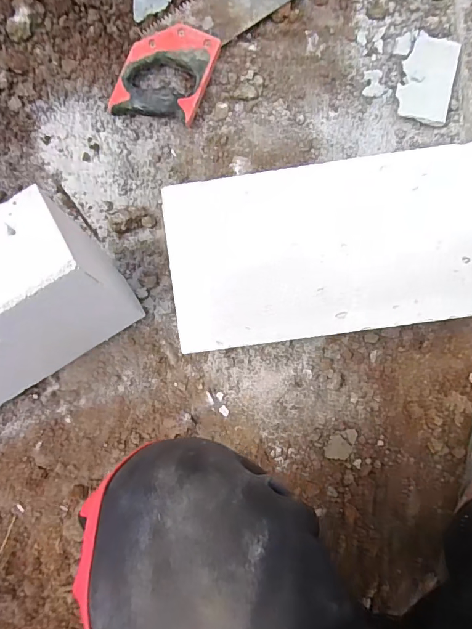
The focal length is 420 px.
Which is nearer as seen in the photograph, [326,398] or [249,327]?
[249,327]

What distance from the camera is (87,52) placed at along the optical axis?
0.597 meters

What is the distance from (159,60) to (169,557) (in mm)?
592

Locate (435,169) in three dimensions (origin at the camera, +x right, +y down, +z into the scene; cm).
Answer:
(22.4, -16.3, 47.3)

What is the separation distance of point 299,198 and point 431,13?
0.352 metres

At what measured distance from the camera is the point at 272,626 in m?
0.191

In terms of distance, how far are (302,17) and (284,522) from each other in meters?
0.638

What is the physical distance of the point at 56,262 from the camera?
0.382m

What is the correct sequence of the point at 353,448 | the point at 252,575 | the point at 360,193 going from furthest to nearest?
1. the point at 353,448
2. the point at 360,193
3. the point at 252,575

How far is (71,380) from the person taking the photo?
578 millimetres

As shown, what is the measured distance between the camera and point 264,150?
586 mm

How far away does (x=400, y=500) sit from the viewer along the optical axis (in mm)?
571

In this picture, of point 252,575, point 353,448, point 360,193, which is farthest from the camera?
point 353,448

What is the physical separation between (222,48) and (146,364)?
0.446m

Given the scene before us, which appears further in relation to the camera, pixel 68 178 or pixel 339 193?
pixel 68 178

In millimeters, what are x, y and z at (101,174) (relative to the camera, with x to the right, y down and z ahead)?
(-189, -197, 593)

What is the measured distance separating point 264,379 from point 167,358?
140 millimetres

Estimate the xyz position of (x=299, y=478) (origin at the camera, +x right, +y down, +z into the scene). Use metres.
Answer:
(0.088, 0.227, 0.571)

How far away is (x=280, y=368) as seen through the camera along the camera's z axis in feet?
1.911

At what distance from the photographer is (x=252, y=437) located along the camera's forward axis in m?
0.575

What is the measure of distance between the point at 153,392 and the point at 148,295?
13.7cm

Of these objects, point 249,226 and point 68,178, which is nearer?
point 249,226

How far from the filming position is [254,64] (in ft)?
1.910
